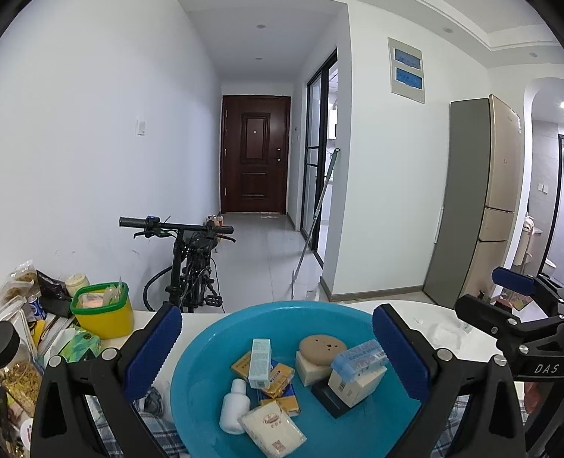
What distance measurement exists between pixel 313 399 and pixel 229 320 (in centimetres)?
19.0

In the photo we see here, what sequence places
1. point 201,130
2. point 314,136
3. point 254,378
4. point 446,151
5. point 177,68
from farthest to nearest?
point 314,136 > point 201,130 > point 446,151 > point 177,68 > point 254,378

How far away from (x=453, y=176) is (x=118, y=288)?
2113 mm

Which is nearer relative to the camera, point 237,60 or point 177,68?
point 177,68

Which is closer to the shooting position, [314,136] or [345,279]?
[345,279]

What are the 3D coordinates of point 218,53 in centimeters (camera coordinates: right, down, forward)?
(-78.3, -225.2, 219.6)

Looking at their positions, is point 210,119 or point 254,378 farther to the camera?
point 210,119

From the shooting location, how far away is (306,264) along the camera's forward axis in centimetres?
243.2

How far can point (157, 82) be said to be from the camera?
1.078 meters

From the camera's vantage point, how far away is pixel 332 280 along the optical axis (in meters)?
1.762

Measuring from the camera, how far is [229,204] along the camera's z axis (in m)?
4.210

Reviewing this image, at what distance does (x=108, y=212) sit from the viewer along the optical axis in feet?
2.618

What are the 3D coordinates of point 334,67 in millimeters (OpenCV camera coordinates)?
(568, -1739, 1968)

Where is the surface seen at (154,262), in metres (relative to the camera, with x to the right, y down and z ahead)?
(-0.824, 0.209, 1.315)

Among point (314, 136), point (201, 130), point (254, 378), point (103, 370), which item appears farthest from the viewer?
point (314, 136)

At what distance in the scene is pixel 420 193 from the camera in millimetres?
1558

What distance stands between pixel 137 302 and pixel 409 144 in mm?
2054

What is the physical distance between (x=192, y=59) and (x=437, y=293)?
3.123 meters

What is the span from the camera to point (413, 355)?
0.215 ft

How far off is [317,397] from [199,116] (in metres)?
2.658

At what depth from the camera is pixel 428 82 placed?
1.258 meters

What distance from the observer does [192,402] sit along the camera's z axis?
194 millimetres

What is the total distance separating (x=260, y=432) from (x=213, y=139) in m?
3.483
